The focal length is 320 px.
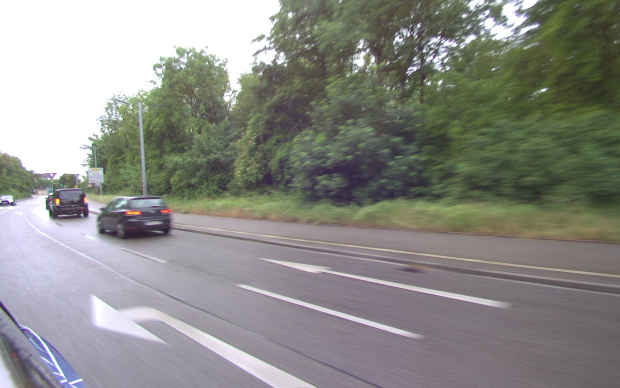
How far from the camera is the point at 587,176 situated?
7976 mm

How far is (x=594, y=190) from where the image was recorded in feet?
25.9

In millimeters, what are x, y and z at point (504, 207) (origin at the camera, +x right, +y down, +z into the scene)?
(5654, 405, 9123)

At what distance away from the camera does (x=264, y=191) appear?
2075 cm

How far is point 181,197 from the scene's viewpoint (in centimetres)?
2532

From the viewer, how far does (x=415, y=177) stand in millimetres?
12208

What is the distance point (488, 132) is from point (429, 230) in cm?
385

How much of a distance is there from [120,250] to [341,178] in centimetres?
790

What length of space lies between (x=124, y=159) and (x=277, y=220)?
47.5 m

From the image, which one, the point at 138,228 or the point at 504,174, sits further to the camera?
the point at 138,228

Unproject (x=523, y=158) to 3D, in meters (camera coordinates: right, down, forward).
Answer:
(6.50, -1.00, 9.58)

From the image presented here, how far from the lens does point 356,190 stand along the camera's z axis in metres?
13.6

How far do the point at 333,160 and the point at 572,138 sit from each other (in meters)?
7.75

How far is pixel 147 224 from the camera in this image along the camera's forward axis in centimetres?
1035

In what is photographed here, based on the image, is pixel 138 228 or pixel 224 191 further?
pixel 224 191

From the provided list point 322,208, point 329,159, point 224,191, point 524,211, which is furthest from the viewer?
point 224,191

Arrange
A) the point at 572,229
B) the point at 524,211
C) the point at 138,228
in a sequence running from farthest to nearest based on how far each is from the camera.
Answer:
the point at 138,228
the point at 524,211
the point at 572,229

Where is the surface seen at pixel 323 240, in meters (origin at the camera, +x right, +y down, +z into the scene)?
(0.52, 1.34, 9.29)

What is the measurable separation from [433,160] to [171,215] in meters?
10.4

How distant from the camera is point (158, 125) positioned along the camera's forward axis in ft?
104

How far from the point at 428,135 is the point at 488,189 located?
14.4ft

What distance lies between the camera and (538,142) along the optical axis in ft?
27.9

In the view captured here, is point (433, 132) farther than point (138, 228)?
Yes
